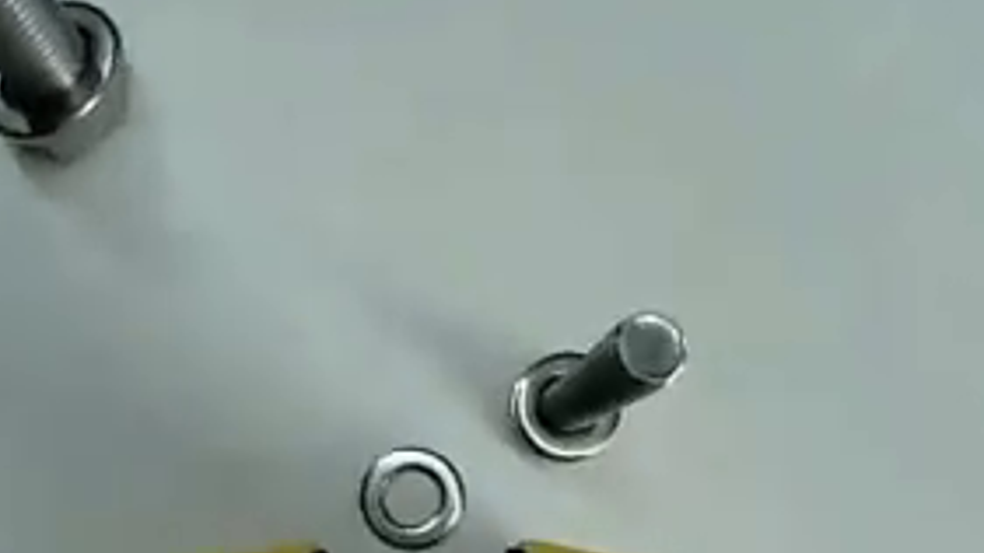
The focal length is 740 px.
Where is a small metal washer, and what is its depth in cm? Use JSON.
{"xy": [411, 460], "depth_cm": 13.6}
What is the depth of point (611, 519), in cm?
13.0
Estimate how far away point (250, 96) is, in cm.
16.5
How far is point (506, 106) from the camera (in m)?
0.163
